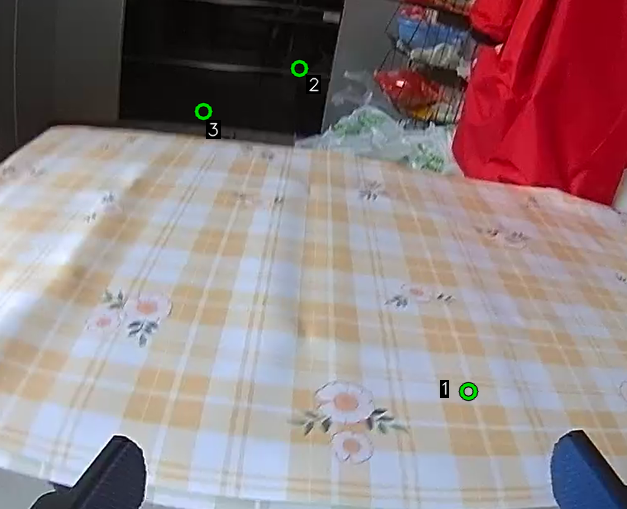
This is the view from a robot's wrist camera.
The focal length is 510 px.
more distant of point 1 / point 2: point 2
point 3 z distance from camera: 2.114m
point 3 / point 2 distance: 0.449m
